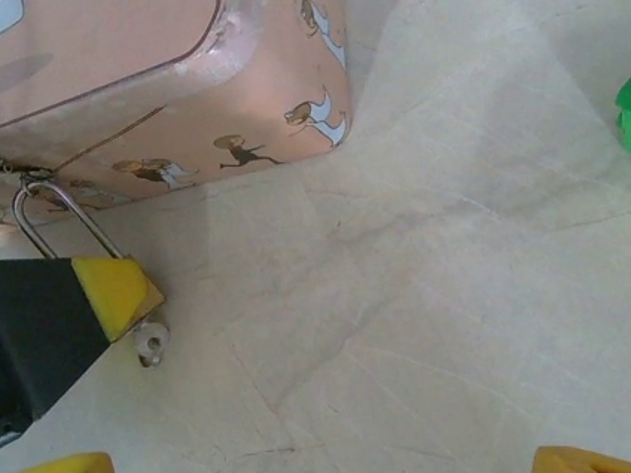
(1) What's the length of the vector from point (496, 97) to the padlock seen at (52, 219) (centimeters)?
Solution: My estimate is 22.9 cm.
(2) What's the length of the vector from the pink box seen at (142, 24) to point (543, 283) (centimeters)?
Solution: My estimate is 15.1 cm.
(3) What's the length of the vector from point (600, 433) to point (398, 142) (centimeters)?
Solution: My estimate is 12.2 cm.
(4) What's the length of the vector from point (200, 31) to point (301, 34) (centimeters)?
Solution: My estimate is 4.4 cm.
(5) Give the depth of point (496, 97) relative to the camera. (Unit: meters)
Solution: That's 0.213 m.
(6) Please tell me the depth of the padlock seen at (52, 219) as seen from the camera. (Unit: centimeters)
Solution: About 30.8 cm from the camera.
